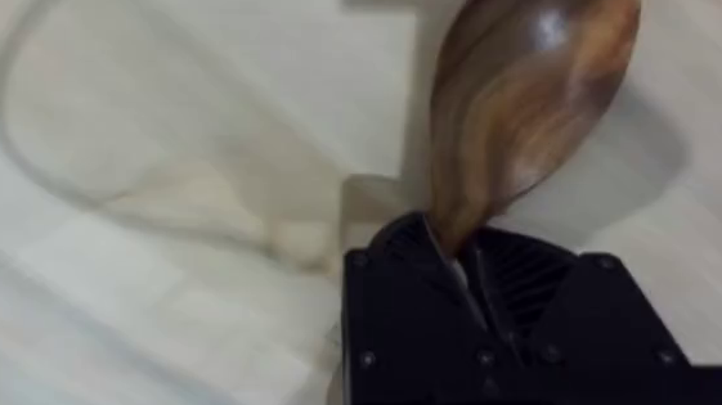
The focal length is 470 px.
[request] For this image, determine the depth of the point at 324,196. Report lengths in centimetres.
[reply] 20.4
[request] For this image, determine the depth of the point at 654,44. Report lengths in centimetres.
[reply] 18.4
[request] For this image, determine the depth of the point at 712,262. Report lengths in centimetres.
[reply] 22.2
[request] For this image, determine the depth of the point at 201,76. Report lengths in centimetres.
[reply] 18.3
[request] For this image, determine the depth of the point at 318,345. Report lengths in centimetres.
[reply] 23.4
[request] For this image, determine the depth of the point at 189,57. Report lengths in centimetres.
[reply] 18.0
